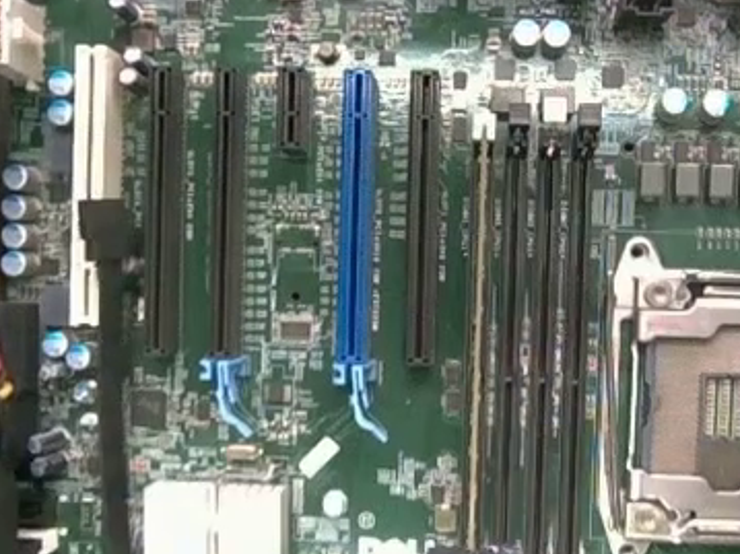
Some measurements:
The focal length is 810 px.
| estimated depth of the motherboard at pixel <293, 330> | 26.0 centimetres. |
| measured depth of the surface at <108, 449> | 26.3 centimetres. |
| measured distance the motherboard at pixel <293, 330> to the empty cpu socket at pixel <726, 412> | 13.7 centimetres. |
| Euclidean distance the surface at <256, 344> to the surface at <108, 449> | 5.8 centimetres. |
